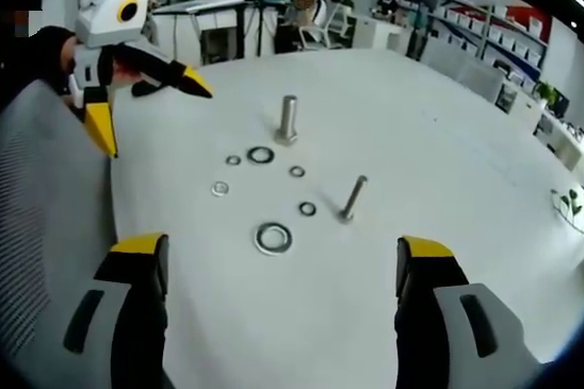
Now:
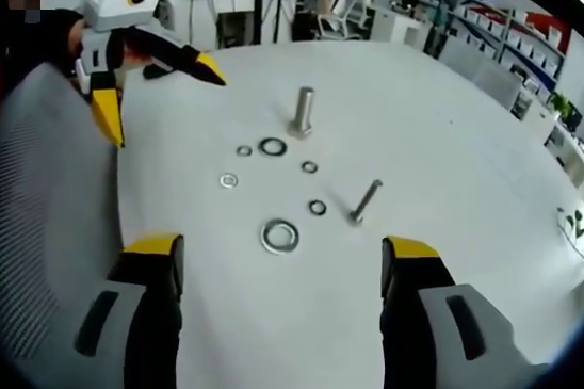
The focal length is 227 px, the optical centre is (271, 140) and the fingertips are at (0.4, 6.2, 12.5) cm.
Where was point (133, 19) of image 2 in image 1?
[122, 36]
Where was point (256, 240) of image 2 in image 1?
[249, 243]
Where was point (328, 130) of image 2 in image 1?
[314, 136]
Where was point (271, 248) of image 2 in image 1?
[264, 250]
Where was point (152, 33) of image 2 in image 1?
[141, 49]
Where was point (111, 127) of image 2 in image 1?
[104, 138]
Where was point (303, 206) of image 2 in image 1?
[293, 208]
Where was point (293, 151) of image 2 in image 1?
[280, 158]
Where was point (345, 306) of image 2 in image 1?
[343, 301]
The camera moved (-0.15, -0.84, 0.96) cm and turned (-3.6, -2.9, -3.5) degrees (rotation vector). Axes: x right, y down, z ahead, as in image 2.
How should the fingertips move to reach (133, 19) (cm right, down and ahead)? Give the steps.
Match in image 1: (122, 36)
Lens distortion: too large to triangulate
Depth ≈ 17.4 cm
Right of the camera ≈ -13.9 cm
Down from the camera ≈ -12.3 cm
From the fingertips = (right, down, depth) − fingertips = (-13.9, -12.3, 17.4) − (0.4, 6.2, 12.5) = (-14.3, -18.5, 4.9) cm
Would the fingertips close on that exact spot? no
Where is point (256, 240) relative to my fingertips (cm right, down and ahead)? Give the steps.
Match in image 1: (249, 243)
Lens distortion: small
With the camera's turn undone = (249, 243) rotated by (3.6, 2.9, 3.5) degrees = (255, 225)
Disparity in y = 225 − 240 = -15 px
Pixels from centre = 225 − 140 = 85 px
Depth = (focal length × move down − pixels from centre × move ahead) / disparity = (227 × (-0.84) − 85 × 0.96) / (-15) = (-190.68 − 81.6) / (-15) = -272.28 / (-15) = 18.2 cm
Right of the camera ≈ -1.3 cm
Down from the camera ≈ 8.6 cm
From the fingertips = (right, down, depth) − fingertips = (-1.3, 8.6, 18.2) − (0.4, 6.2, 12.5) = (-1.7, 2.4, 5.7) cm
Would the fingertips close on that exact spot? no
